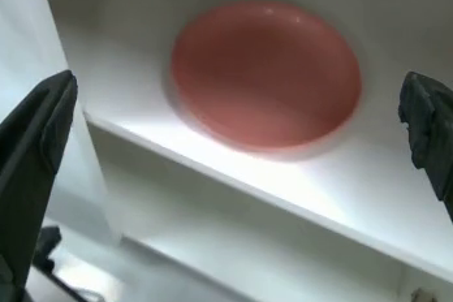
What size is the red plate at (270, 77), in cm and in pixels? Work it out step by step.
True size ≈ 15.8 cm
Edges: (169, 77), (361, 77)
Apparent size = 361 - 169 = 192 px
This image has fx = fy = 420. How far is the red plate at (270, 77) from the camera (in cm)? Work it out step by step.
Distance from the camera = focal length * true size / apparent size = 420 * 15.8 / 192 = 34.6 cm
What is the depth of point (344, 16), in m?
0.41
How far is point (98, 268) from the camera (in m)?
0.65
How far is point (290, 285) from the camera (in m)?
0.53
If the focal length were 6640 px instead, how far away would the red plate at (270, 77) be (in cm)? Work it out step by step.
Distance from the camera = focal length * true size / apparent size = 6640 * 15.8 / 192 = 546.4 cm
